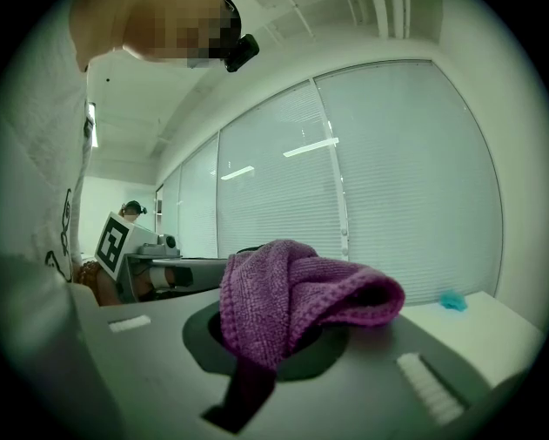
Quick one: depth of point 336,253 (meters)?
0.729 m.
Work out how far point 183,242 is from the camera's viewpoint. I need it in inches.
Roughly 68.4 in.
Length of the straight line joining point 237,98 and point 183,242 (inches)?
Around 83.7 in, point to point.
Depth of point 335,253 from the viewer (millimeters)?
Maybe 731 mm.
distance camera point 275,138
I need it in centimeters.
94.4 cm, roughly.
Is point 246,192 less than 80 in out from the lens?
yes
